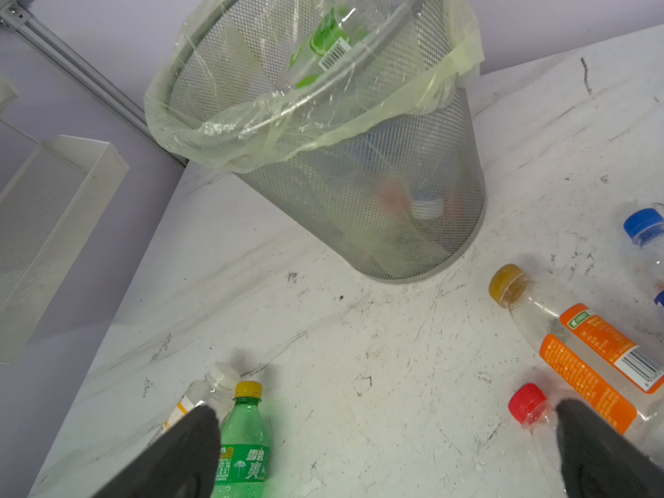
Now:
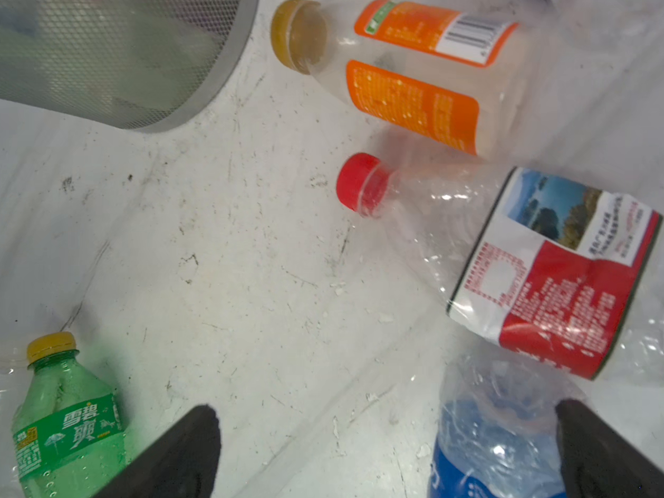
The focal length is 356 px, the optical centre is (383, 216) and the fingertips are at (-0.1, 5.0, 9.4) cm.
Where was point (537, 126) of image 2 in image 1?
out of view
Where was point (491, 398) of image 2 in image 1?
out of view
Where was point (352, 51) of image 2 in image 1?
[554, 329]
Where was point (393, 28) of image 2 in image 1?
[587, 333]
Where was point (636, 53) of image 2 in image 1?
out of view
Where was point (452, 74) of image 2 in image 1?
[622, 384]
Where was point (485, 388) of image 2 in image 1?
out of view
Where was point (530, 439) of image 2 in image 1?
out of view
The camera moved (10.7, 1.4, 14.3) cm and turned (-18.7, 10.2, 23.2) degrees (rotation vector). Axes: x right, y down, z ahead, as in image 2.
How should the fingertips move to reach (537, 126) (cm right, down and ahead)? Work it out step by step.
Match in image 1: out of view, so can't triangulate
Depth by eye ≈ 19.6 cm
Right of the camera ≈ 8.5 cm
Down from the camera ≈ -4.7 cm
Offset = (right, down, depth) - fingertips = (8.5, -4.7, 19.6) - (-0.1, 5.0, 9.4) = (8.6, -9.7, 10.2) cm
Between the fingers? no
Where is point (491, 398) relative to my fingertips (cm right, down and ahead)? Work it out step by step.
Match in image 1: out of view, so can't triangulate
Depth by eye ≈ 15.3 cm
Right of the camera ≈ 4.7 cm
Down from the camera ≈ 7.3 cm
Offset = (right, down, depth) - fingertips = (4.7, 7.3, 15.3) - (-0.1, 5.0, 9.4) = (4.8, 2.3, 5.9) cm
Between the fingers? no
